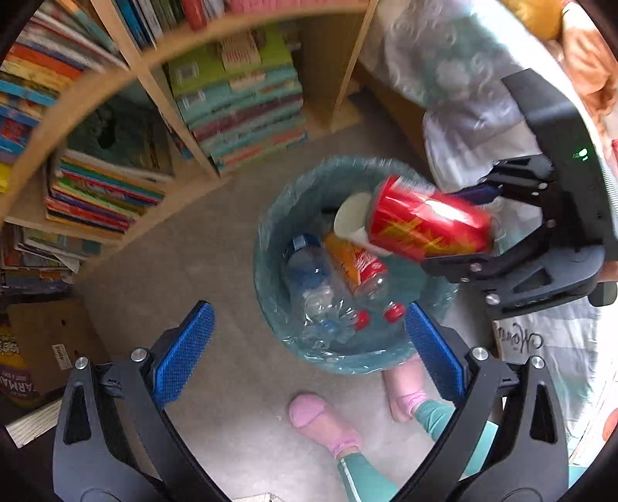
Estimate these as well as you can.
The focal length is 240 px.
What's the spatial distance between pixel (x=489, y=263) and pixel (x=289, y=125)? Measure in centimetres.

Roughly 47.6 cm

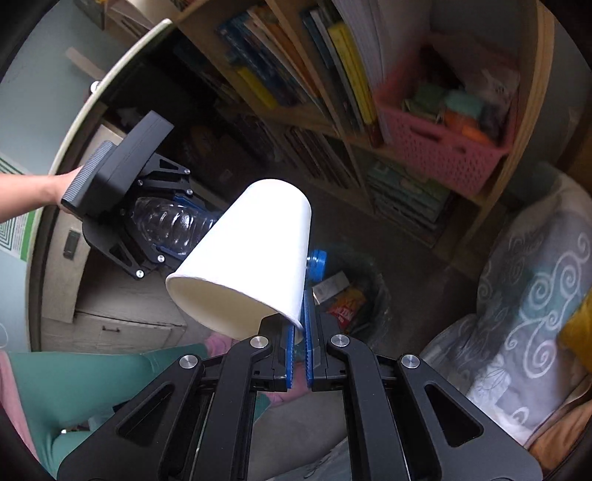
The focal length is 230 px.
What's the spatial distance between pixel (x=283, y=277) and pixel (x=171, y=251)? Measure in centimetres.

Roughly 12.6 cm

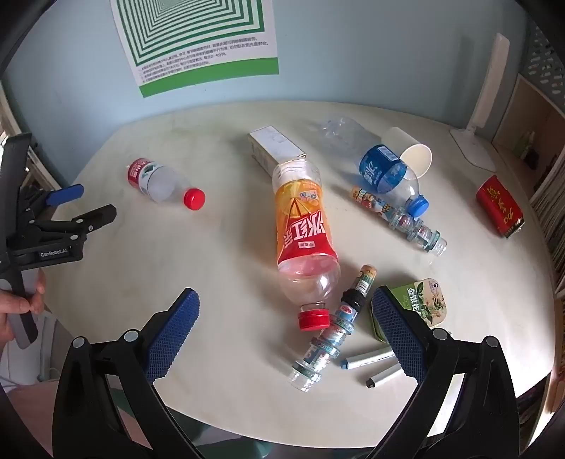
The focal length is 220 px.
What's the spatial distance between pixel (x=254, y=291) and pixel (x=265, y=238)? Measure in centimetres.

Roughly 7.9 cm

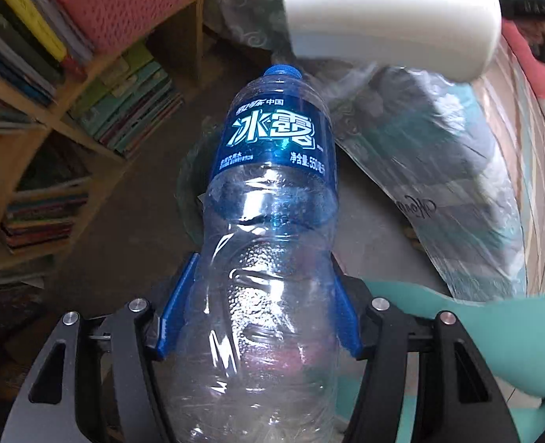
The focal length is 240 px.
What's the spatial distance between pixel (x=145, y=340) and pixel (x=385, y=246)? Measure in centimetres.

Roughly 79.4 cm

